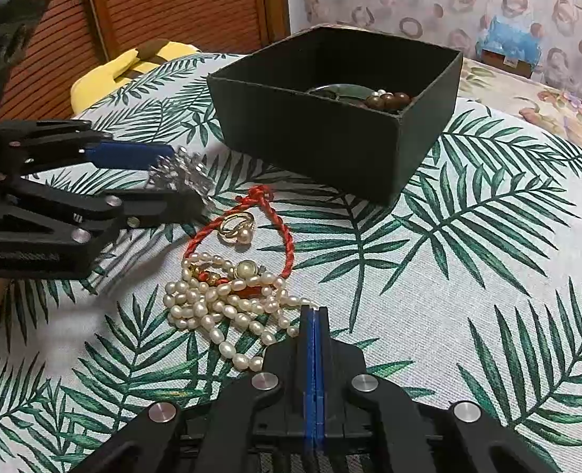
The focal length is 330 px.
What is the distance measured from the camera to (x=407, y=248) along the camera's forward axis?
0.150 m

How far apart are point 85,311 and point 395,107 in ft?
0.759

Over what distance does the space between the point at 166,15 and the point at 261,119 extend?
0.987m

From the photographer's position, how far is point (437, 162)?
18.9 cm

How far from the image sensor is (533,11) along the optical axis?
1092 millimetres

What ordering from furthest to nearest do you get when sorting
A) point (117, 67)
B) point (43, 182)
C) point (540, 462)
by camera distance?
point (117, 67), point (43, 182), point (540, 462)

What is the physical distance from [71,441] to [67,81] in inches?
37.63

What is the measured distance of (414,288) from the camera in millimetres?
136

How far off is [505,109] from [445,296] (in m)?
0.966

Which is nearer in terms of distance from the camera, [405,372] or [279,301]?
[405,372]

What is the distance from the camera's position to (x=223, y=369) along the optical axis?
12.4cm

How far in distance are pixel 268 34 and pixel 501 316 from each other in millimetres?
1469

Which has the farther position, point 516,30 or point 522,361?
point 516,30

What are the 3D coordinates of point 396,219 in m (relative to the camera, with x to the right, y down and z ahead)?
(0.054, -0.009, 0.163)

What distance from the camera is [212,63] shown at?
1.193 ft

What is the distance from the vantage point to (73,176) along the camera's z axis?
0.243m

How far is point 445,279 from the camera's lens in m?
0.136

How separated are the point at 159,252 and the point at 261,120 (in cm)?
9.4

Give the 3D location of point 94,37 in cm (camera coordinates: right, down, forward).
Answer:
(-58.0, -56.6, 68.2)

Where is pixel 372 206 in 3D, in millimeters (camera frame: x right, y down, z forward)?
(44, -16, 171)

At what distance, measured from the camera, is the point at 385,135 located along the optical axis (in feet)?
0.443

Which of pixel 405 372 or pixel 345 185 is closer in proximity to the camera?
pixel 405 372

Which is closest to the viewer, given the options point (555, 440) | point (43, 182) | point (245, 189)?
point (555, 440)
